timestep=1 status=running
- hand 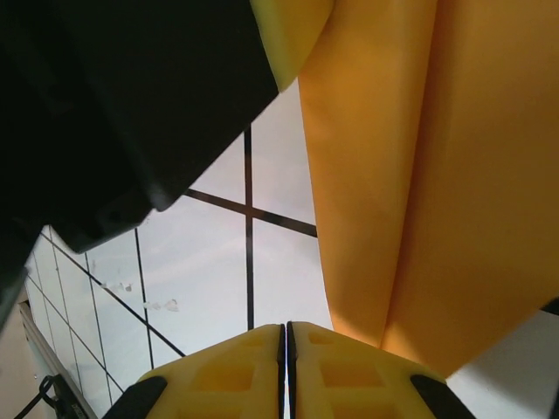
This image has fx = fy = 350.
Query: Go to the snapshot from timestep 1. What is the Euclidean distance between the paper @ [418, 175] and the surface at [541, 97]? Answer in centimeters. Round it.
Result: ~3 centimeters
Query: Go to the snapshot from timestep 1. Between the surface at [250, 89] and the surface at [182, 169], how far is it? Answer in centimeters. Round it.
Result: ~2 centimeters
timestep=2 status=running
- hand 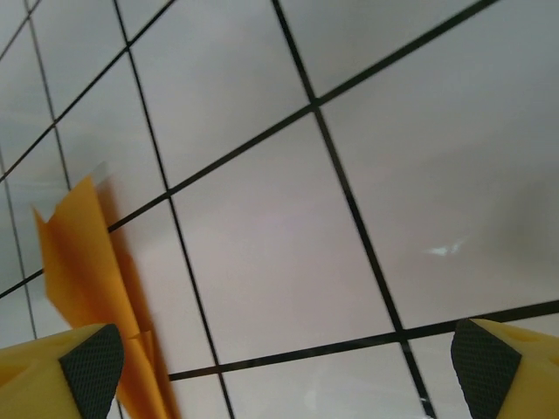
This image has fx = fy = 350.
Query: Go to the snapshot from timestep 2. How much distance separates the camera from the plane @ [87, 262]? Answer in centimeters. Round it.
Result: ~23 centimeters
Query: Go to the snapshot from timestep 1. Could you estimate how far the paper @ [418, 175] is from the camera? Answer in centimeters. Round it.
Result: ~9 centimeters
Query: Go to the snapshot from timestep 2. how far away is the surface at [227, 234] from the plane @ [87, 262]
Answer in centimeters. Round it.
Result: ~12 centimeters
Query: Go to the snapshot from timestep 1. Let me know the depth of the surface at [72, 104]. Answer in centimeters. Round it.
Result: ~6 centimeters
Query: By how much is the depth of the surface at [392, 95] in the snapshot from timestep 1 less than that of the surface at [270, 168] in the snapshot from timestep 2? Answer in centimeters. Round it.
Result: 8 centimeters
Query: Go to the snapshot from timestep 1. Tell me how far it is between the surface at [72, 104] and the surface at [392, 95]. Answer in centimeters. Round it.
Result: ~7 centimeters
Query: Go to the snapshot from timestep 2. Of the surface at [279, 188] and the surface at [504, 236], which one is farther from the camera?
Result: the surface at [279, 188]
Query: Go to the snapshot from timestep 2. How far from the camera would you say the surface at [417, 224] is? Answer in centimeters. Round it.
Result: ~13 centimeters
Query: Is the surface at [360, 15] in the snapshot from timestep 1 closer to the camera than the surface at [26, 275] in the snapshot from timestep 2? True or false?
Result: true
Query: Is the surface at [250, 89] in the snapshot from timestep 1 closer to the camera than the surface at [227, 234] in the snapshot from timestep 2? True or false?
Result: true
